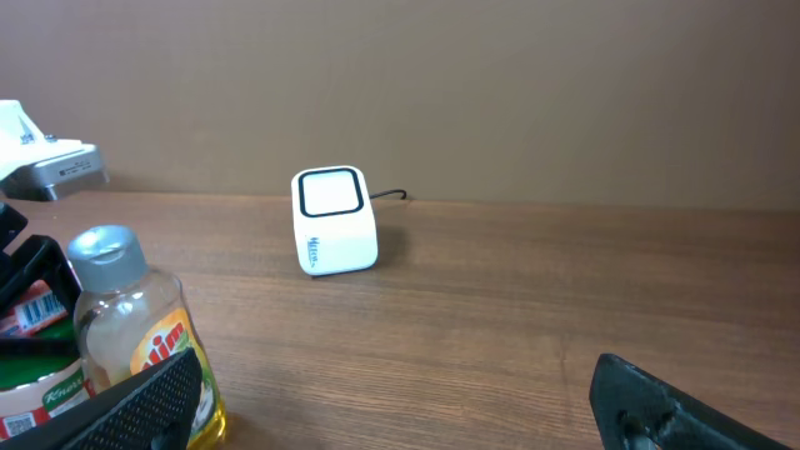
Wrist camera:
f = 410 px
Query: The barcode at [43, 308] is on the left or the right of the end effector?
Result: left
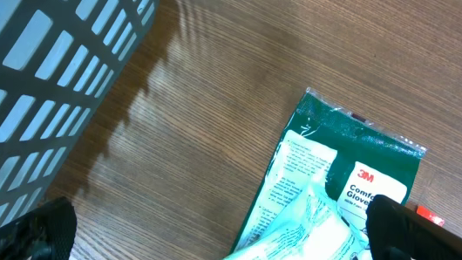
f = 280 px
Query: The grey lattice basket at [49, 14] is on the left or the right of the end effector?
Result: left
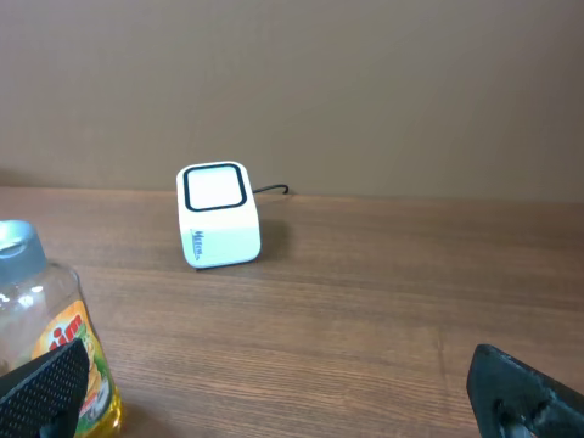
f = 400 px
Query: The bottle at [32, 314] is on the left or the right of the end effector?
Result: left
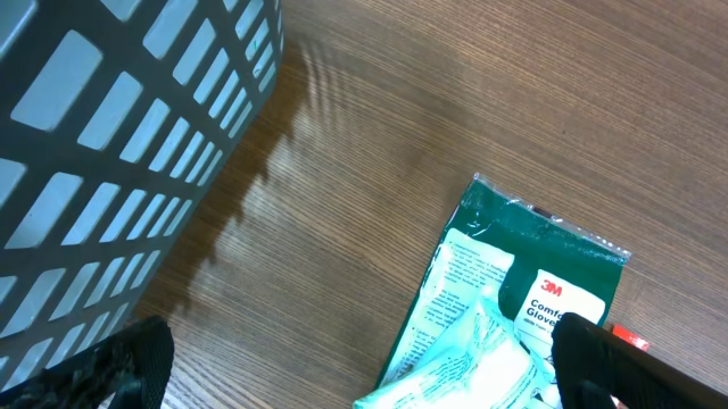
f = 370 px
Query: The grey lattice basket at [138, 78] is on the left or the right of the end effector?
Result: left
